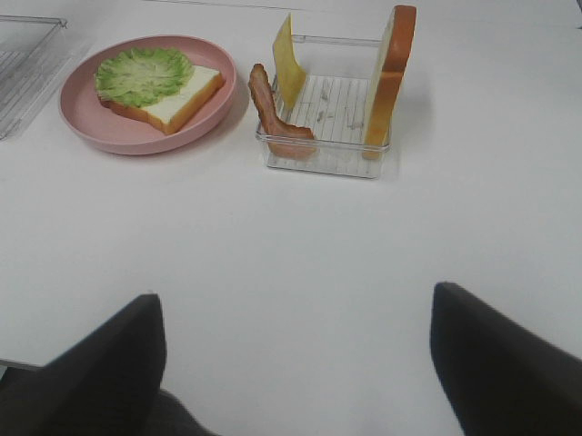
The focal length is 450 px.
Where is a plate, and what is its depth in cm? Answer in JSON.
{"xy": [110, 132], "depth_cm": 51.8}
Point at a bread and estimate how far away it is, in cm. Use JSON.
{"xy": [383, 88], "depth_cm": 41.8}
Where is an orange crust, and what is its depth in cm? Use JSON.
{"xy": [132, 113], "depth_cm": 52.3}
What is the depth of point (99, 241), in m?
0.43
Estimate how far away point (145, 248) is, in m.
0.42
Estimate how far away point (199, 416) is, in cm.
32.8
